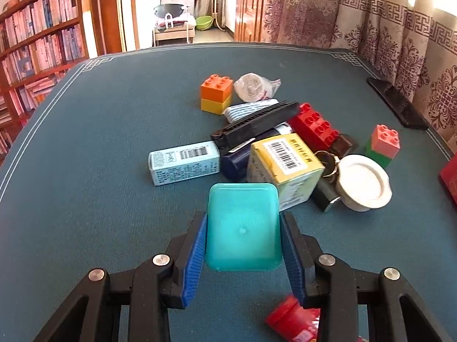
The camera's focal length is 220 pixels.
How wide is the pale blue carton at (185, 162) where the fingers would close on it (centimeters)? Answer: 3.2 cm
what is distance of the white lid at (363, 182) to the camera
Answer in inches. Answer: 8.0 in
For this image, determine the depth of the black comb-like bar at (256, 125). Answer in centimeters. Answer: 22.0 cm
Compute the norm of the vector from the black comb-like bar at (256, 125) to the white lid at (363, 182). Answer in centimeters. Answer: 12.5 cm
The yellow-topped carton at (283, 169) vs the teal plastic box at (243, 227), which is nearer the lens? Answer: the teal plastic box
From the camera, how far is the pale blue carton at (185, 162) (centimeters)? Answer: 19.7 cm
